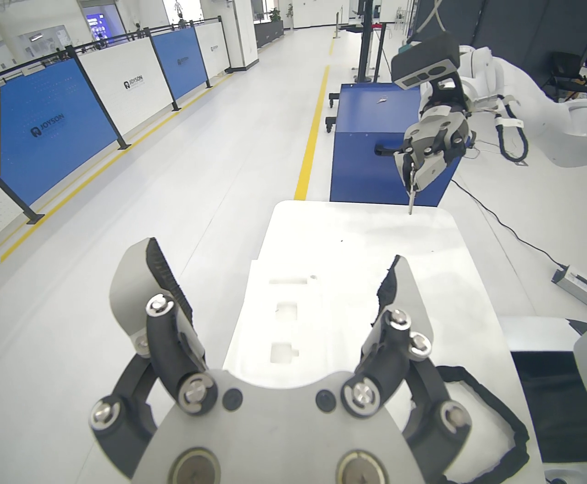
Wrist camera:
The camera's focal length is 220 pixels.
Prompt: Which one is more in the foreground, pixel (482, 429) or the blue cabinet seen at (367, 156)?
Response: pixel (482, 429)

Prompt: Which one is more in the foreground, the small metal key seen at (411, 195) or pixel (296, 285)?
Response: small metal key seen at (411, 195)

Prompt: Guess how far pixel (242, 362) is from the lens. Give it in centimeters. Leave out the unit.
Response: 43.9

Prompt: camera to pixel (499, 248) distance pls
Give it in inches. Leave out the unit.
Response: 51.9

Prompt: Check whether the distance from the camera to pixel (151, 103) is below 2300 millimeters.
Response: No.

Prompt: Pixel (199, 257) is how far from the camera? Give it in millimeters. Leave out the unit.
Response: 1459

